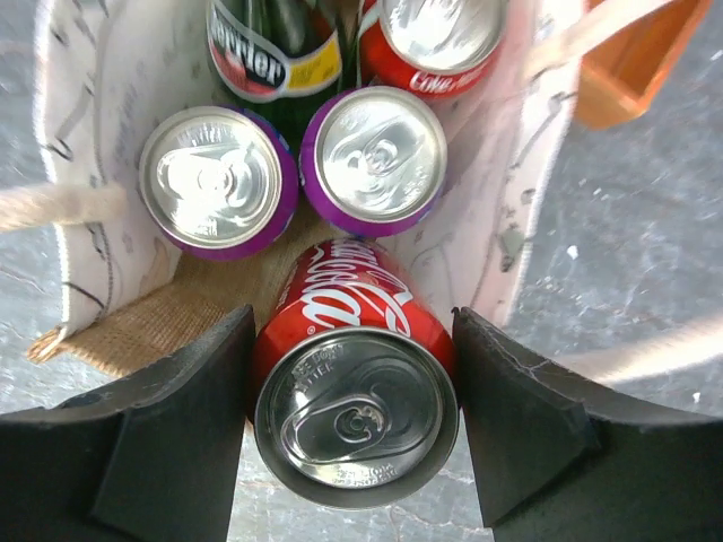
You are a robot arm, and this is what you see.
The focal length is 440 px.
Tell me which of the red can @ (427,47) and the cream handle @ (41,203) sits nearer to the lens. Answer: The cream handle.
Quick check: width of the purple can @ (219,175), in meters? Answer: ~0.060 m.
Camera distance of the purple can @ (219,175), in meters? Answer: ~0.170 m.
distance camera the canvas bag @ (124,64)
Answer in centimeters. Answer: ~16.1 cm.
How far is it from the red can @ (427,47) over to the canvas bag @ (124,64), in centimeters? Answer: ~11.5 cm.
